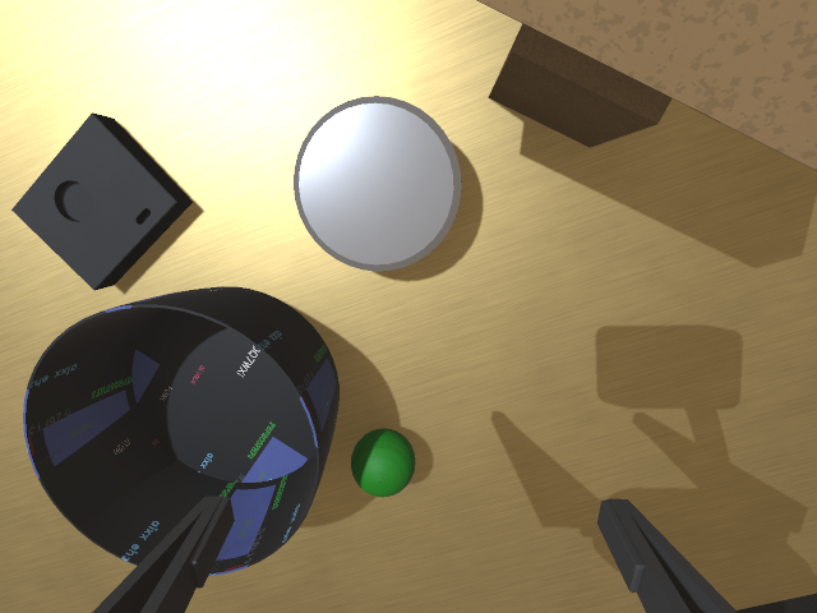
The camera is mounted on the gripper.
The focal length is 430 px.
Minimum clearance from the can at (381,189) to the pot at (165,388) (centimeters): 4.5
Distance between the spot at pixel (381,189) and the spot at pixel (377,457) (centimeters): 14.9
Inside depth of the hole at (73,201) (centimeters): 0.4
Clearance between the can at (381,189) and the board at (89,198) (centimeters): 7.1
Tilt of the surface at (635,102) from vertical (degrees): 89
